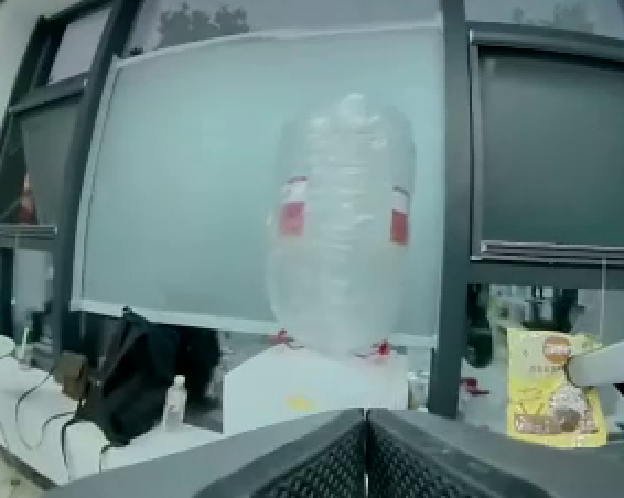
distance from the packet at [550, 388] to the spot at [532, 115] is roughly 127.2 centimetres
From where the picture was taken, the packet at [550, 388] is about 20.5 centimetres away.
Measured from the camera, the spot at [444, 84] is 114.5 centimetres away.
